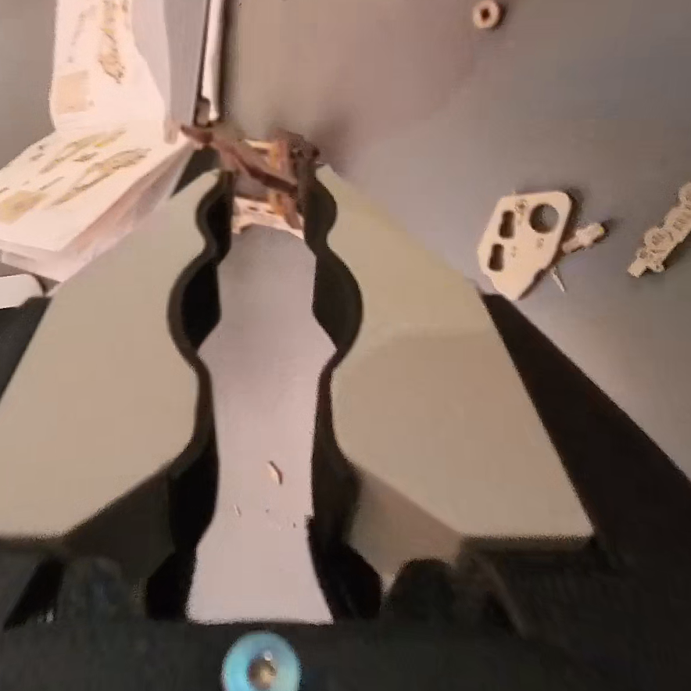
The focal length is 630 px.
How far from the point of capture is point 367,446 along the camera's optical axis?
7.5 cm

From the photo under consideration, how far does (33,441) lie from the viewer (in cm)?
7.1

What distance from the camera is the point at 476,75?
0.181 metres

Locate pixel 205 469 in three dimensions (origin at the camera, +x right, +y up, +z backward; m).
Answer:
(-0.017, -0.014, -0.076)

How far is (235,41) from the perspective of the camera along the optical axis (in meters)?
0.242

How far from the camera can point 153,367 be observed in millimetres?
81

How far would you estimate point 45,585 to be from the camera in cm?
6.3

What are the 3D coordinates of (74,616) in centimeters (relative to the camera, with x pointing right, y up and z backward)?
(-2.5, -2.3, -5.8)

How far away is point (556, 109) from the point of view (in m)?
0.169

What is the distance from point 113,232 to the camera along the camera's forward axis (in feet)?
0.804

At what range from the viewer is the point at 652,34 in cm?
15.2
